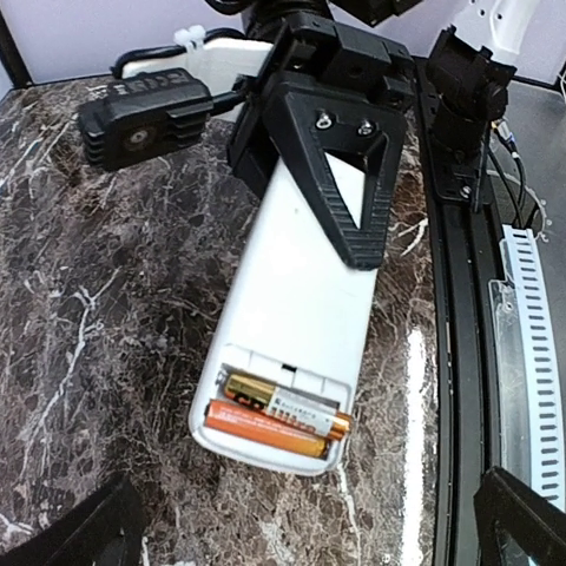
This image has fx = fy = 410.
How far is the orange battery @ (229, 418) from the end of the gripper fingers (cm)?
Roughly 3.9cm.

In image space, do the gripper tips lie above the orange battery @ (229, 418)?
No.

